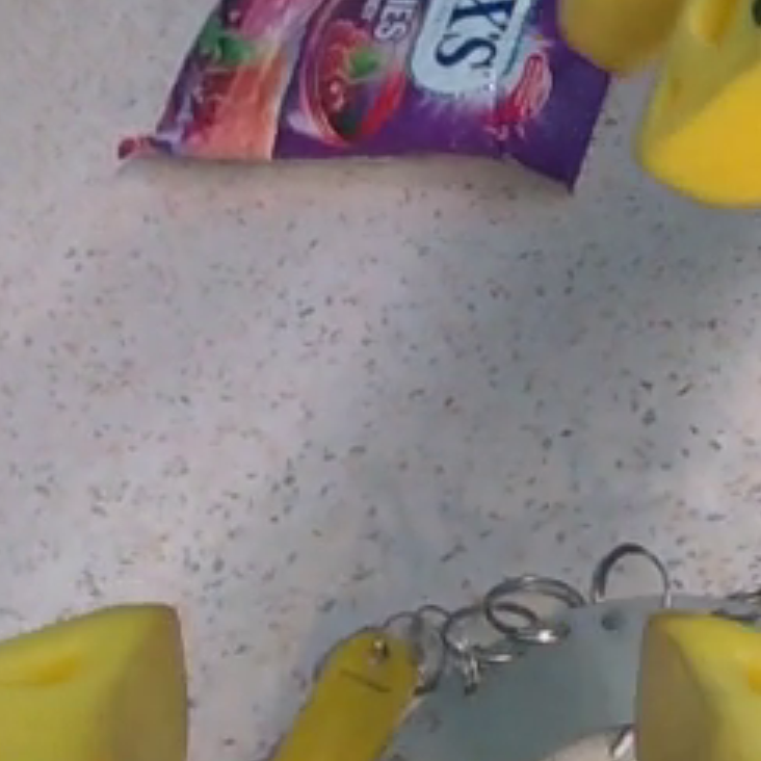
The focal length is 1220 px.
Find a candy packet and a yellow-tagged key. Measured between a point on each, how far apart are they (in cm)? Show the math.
Candy packet: pixel (388, 32), depth: about 40.0 cm
Yellow-tagged key: pixel (363, 693), depth: about 27.9 cm
Offset across the image: about 17.2 cm
Depth offset = 40.0 - 27.9 = 12.1 cm
Distance = sqrt(offset across the image^2 + depth offset^2) = sqrt(17.2^2 + 12.1^2) = 21.0 cm
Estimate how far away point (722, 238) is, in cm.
33.6
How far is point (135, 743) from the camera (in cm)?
8.1
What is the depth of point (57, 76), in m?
0.51
